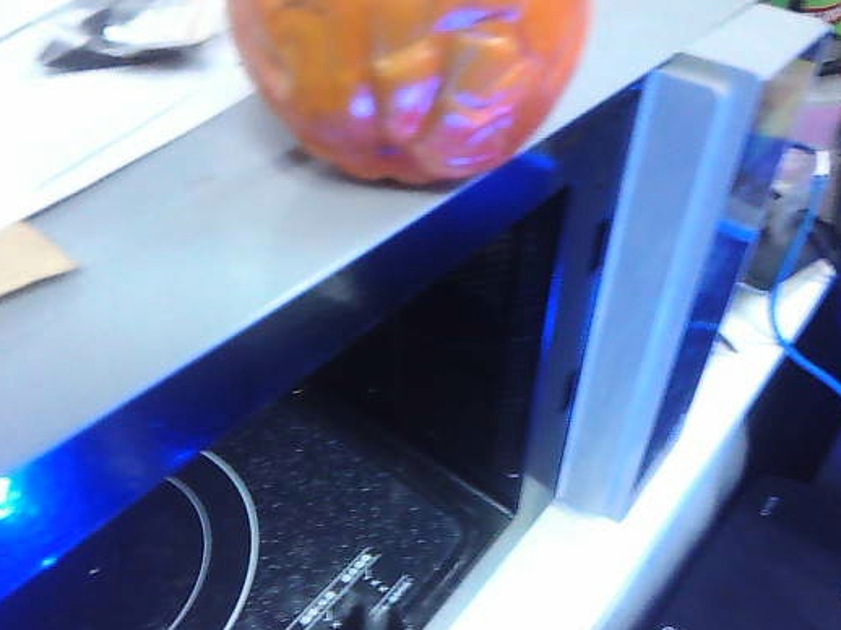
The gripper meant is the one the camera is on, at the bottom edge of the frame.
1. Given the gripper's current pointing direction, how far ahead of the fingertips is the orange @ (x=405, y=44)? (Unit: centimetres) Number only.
7.2
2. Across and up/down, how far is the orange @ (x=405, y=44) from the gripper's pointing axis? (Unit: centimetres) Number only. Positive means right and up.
[0.1, 6.0]
